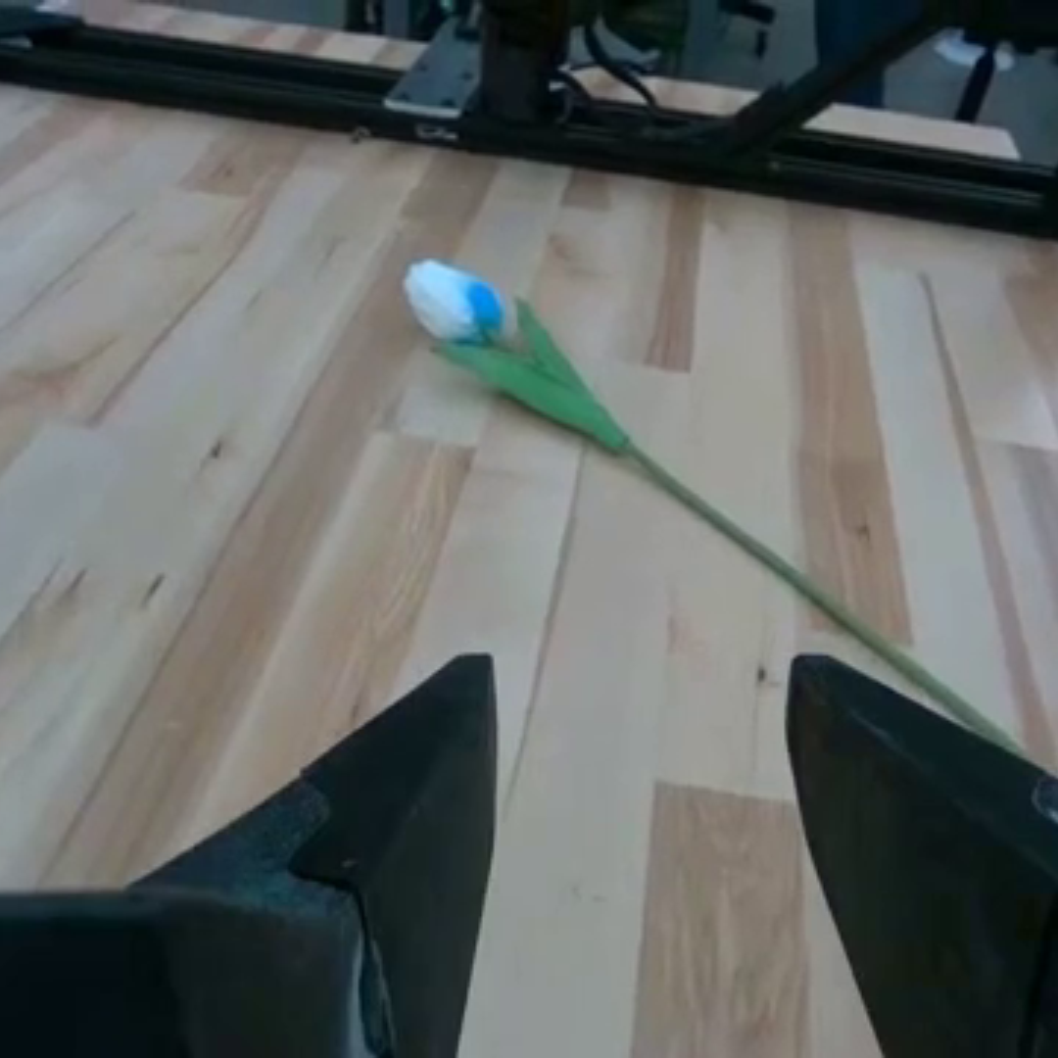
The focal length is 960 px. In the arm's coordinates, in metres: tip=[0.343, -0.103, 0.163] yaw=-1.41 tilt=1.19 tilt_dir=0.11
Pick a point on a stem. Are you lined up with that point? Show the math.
Stem: at (659, 474)
Where the gripper would land if it went straight down: below the image
Gap right in the image ~ 0.053 m
Gap up in the image ~ 0.249 m
Image right, in the arm's axes = (cos(yaw), sin(yaw)) = (cos(-1.41), sin(-1.41)) = (0.160, -0.987)
Image up, in the arm's axes = (-sin(yaw), cos(yaw)) = (0.987, 0.160)
Move = gap right * image right + gap up * image up = 0.053 * (0.160, -0.987) + 0.249 * (0.987, 0.160) = (0.254, -0.012) m
New position = tip + move = (0.343, -0.103) + (0.254, -0.012) = (0.597, -0.115) m
Distance to move = sqrt(0.254**2 + (-0.012)**2) = 0.254 m
Lined up (within 0.02 m)? 0.254 >= 0.02, so no
